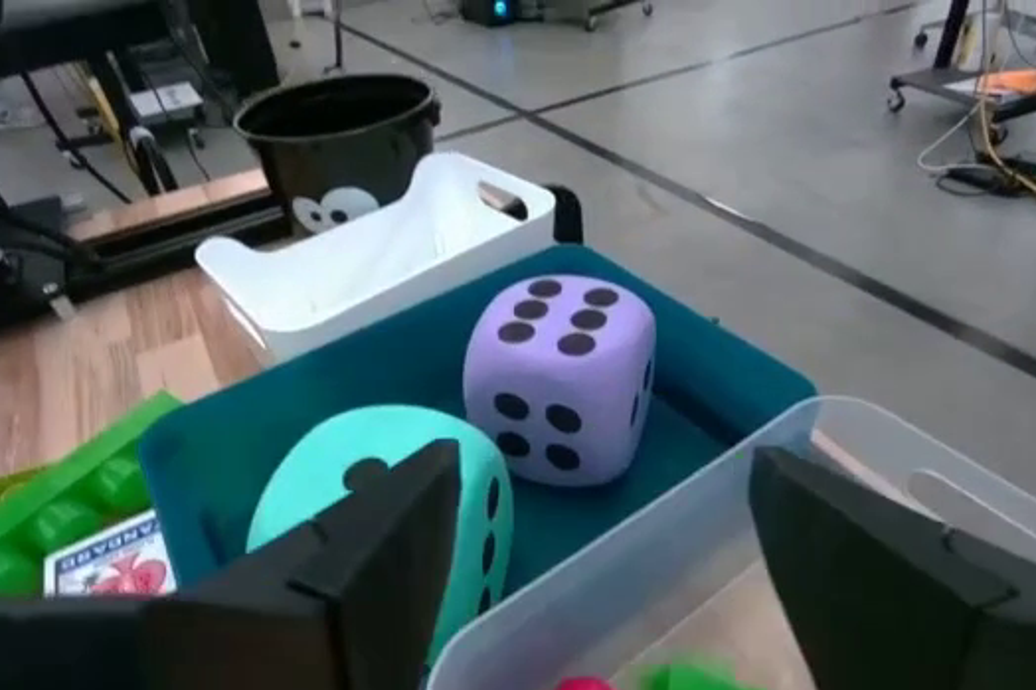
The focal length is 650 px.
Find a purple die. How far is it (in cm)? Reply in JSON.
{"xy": [560, 348], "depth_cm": 28.2}
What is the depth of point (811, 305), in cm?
181.9
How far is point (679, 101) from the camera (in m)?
3.146
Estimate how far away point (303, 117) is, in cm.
52.1
